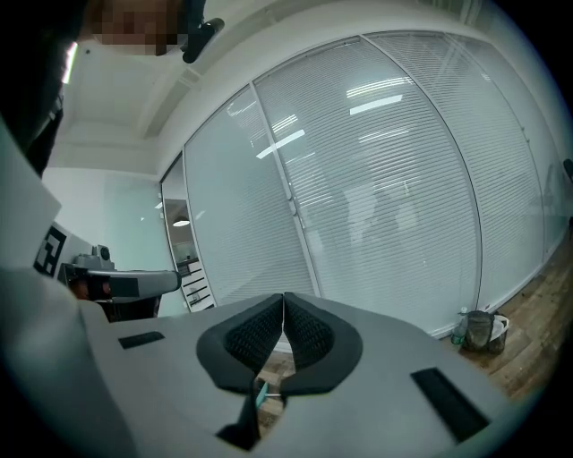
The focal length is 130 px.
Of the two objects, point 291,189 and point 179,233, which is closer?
point 291,189

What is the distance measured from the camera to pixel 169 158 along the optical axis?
1.54m

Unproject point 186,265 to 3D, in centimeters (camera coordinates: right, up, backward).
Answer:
(-170.7, -65.3, -198.6)

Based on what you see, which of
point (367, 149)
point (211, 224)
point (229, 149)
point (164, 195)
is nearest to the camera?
point (367, 149)

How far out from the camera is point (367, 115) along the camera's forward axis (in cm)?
59.3

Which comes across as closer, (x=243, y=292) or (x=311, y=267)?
(x=311, y=267)

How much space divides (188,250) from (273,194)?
6.613 feet

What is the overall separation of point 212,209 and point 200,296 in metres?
2.00

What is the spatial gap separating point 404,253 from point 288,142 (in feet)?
3.18

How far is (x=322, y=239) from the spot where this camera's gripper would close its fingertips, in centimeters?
71.0

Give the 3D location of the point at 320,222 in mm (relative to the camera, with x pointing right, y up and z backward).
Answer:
(206, 30, -775)

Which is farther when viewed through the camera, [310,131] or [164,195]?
[164,195]

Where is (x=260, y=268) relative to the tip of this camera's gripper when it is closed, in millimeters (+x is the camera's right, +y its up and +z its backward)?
(-186, -259, -878)

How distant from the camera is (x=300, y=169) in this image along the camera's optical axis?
796 millimetres

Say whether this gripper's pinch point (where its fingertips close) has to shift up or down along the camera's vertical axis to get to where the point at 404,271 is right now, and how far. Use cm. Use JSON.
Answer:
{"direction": "down", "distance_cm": 19.5}

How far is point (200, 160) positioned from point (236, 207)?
746mm

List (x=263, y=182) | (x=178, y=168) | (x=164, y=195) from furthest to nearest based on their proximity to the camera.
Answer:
(x=164, y=195)
(x=178, y=168)
(x=263, y=182)

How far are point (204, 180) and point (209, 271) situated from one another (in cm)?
91.8

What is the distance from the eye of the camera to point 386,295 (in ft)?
2.11

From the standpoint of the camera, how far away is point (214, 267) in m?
1.20

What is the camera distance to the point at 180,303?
1619 millimetres

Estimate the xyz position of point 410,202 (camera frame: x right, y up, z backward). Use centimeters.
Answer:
(66.2, 13.2, -56.3)

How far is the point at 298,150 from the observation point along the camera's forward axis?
0.79 meters

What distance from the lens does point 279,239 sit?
2.939 feet

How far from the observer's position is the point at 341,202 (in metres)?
0.72

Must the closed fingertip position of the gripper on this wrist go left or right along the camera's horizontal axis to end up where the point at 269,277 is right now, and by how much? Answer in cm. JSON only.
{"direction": "left", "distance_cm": 10.9}

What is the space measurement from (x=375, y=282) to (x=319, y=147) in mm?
869
